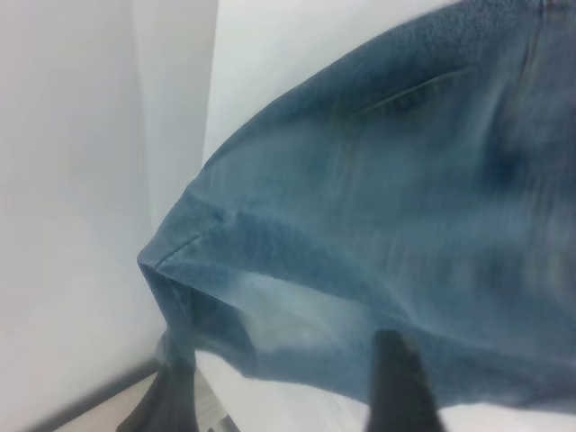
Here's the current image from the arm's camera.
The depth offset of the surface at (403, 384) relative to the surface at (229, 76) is -12.4 inches.
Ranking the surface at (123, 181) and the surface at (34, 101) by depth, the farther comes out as the surface at (123, 181).
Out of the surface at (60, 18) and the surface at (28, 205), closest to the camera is the surface at (60, 18).
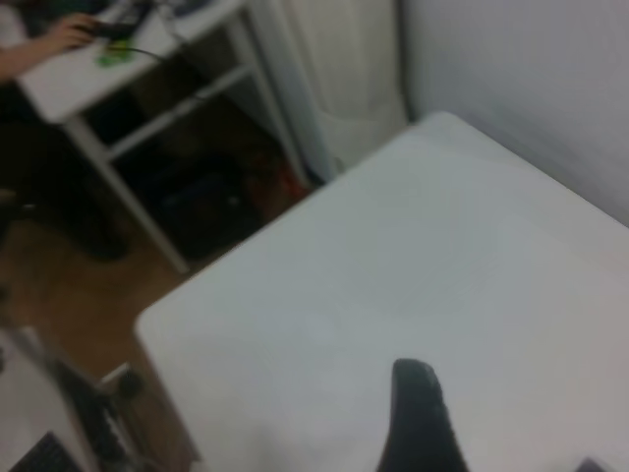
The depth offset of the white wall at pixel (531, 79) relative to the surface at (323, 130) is -10.1 inches.
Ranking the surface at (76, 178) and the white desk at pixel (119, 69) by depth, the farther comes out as the surface at (76, 178).
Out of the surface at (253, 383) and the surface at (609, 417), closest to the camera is the surface at (609, 417).
